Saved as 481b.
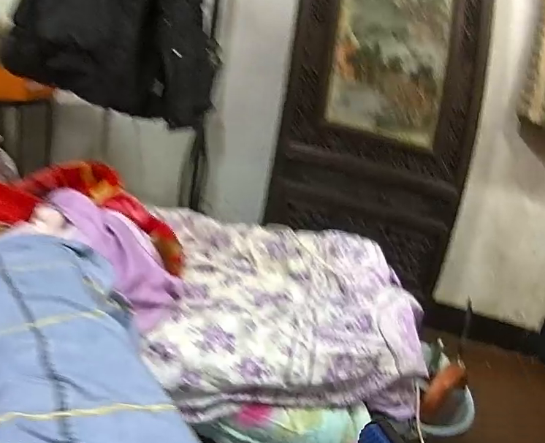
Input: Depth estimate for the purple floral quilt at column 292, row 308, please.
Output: 0.83 metres
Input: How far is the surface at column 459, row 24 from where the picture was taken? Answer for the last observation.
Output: 1.20 metres
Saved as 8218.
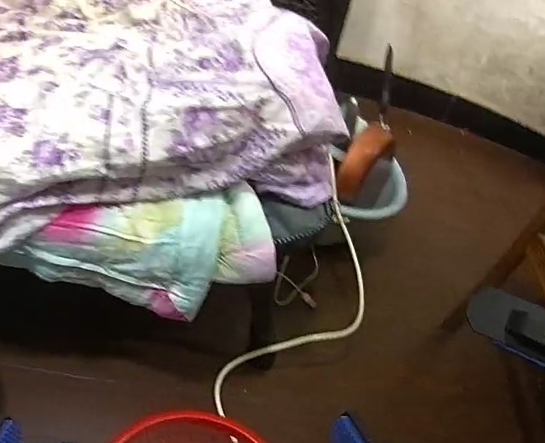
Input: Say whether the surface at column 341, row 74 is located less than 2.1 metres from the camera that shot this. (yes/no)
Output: yes
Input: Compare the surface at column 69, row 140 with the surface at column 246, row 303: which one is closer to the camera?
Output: the surface at column 69, row 140
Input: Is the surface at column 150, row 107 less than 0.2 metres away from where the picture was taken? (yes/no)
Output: no
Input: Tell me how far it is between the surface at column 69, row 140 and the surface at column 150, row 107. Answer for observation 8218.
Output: 0.08 metres
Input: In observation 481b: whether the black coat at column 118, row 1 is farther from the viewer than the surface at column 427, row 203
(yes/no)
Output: no
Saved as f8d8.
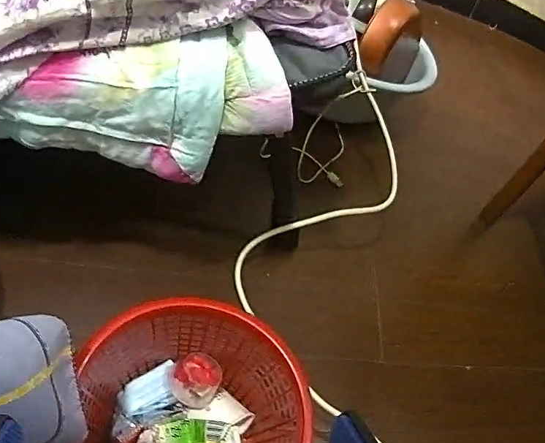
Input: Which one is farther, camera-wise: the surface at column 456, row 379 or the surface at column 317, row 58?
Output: the surface at column 456, row 379
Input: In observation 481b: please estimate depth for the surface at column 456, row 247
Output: 1.61 metres
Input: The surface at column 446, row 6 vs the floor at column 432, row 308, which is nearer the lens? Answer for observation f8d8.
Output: the floor at column 432, row 308
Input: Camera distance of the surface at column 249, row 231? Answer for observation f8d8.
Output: 0.66 metres
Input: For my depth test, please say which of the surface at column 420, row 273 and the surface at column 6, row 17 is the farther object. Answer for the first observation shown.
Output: the surface at column 6, row 17
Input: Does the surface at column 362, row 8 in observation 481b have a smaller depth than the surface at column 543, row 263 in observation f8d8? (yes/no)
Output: no
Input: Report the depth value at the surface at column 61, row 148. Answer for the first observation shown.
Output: 1.71 metres
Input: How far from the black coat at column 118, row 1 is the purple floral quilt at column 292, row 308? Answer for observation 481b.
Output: 0.78 metres
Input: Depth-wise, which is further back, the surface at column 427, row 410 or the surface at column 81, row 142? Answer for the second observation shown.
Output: the surface at column 427, row 410
